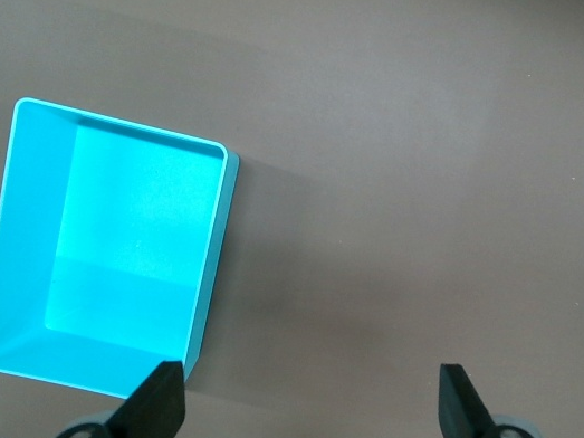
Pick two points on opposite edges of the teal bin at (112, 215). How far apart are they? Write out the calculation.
Physical size ≈ 33.7 cm
Opposite edges: (74, 386), (129, 122)
Size in pixels = √((129 - 74)² + (386 - 122)²) = 270 px
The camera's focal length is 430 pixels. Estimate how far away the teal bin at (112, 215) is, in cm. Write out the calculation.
Depth = focal length × physical size / size in pixels = 430 × 33.7 / 270 = 53.7 cm
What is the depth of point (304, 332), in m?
0.611
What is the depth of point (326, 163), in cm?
58.7
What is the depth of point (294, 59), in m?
0.572
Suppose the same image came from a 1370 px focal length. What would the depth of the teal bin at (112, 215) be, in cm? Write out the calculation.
Depth = focal length × physical size / size in pixels = 1370 × 33.7 / 270 = 171.0 cm
